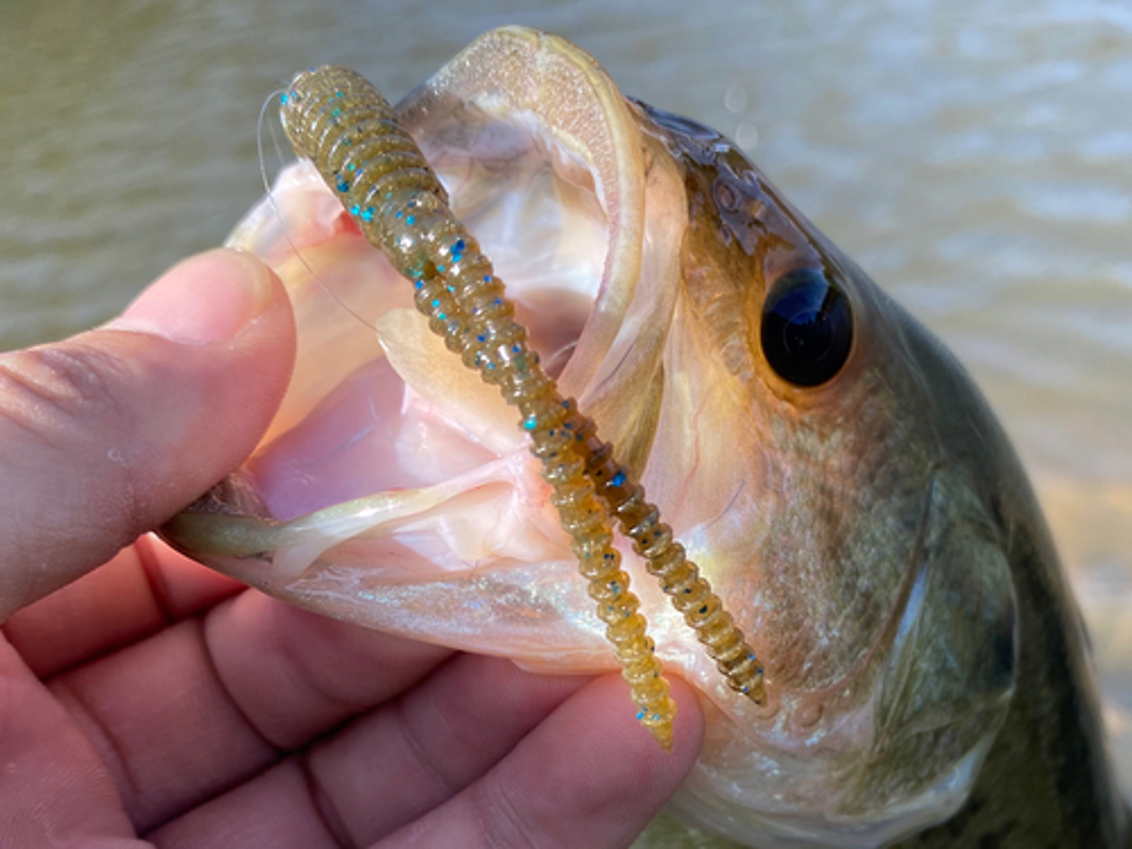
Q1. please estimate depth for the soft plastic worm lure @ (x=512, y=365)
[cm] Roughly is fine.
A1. 19

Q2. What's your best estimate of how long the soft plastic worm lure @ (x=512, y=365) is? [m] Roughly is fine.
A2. 0.11

